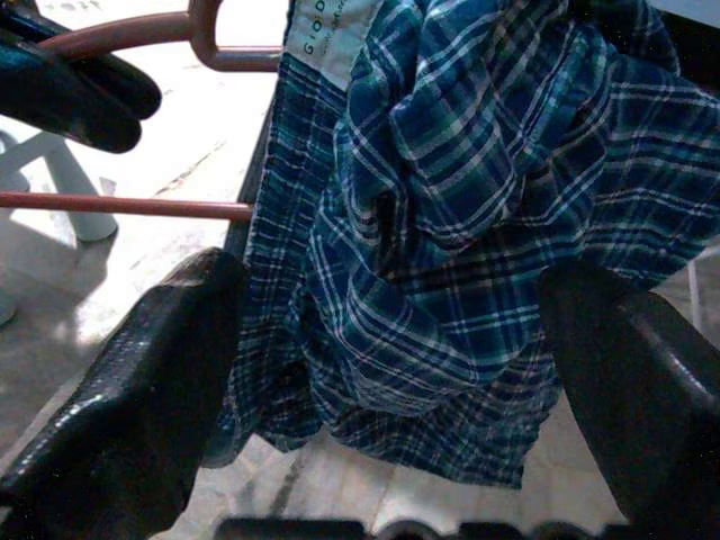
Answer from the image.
Out of pixel (128, 330) and pixel (245, 466), the one further from the camera is pixel (245, 466).
Out of pixel (45, 234) and pixel (608, 466), the one further from the camera is pixel (45, 234).
Out of pixel (99, 102) and pixel (564, 160), the one further from the camera is pixel (99, 102).
Along the camera's viewing axis, pixel (392, 335) is 12.1cm out.
Going straight from pixel (564, 160) to pixel (99, 102) covers 16.7cm.
The estimated distance from pixel (245, 466) to pixel (608, 466) is 78.9cm.
